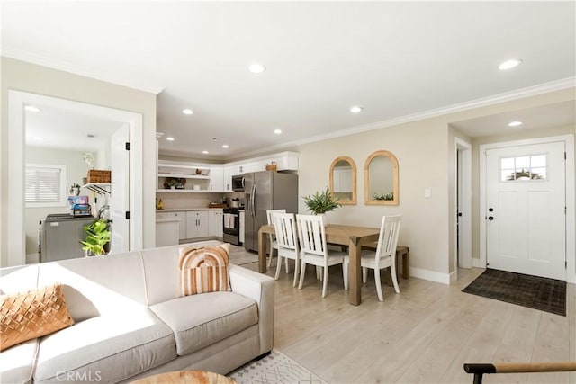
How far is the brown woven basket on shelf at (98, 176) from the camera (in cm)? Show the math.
Edges: (86, 176), (111, 177)
Physical size ≈ 31.5 cm
Size in pixels = √((111 − 86)² + (177 − 176)²) = 25 px
Focal length ≈ 270 px
Depth = focal length × physical size / size in pixels = 270 × 31.5 / 25 = 340.2 cm
